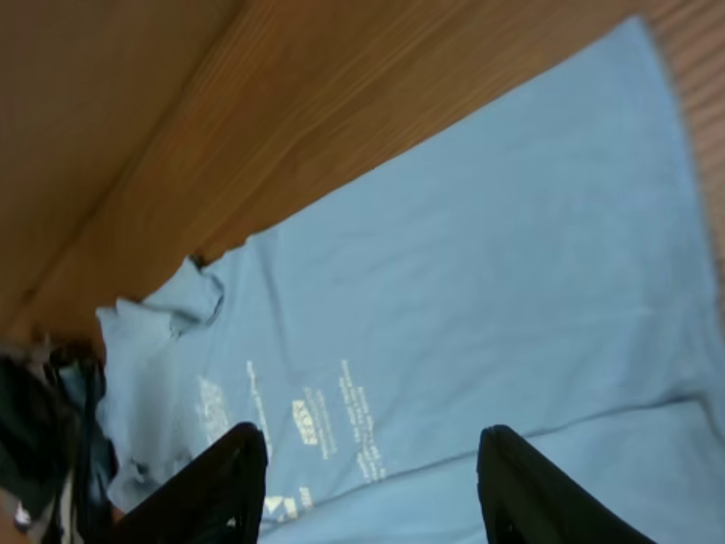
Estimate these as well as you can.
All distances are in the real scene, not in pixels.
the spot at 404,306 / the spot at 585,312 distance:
127 mm
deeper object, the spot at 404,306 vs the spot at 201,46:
the spot at 201,46
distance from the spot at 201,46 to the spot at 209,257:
212 mm
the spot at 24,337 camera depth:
857 mm
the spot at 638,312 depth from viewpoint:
266 mm
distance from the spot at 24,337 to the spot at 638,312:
952 mm
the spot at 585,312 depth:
284 mm
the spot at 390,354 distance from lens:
373 mm
